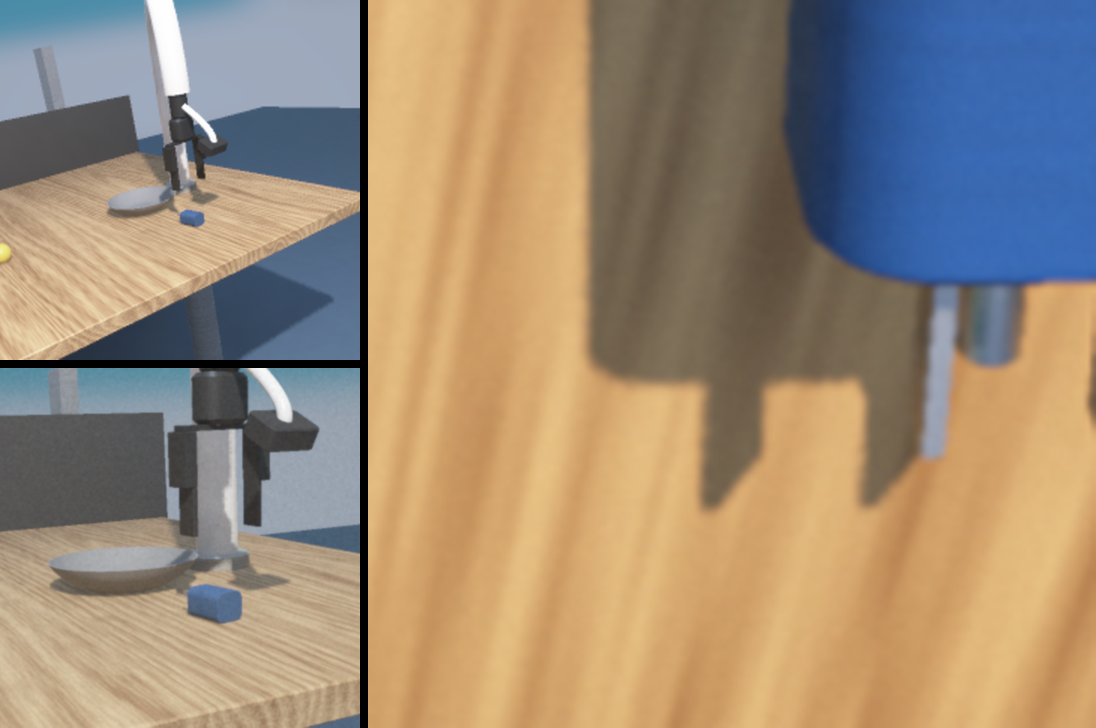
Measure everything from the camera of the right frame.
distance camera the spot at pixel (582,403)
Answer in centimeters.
about 19.9cm
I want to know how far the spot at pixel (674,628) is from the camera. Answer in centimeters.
about 21.1cm
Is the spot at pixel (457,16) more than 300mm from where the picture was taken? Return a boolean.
false
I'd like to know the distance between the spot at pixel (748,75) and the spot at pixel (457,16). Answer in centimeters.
about 2.2cm
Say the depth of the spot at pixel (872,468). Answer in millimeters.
about 204mm
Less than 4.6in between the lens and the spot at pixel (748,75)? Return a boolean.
false
